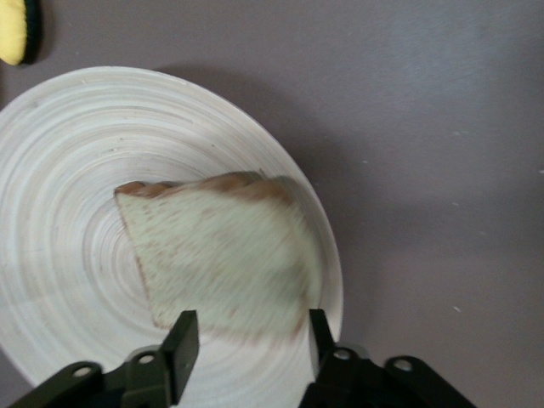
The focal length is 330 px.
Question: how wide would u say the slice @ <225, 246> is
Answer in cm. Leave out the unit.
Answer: 12

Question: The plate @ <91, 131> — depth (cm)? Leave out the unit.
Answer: 23

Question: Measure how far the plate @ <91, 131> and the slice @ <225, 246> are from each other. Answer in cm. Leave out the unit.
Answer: 13

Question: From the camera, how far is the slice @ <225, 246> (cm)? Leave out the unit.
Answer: 21

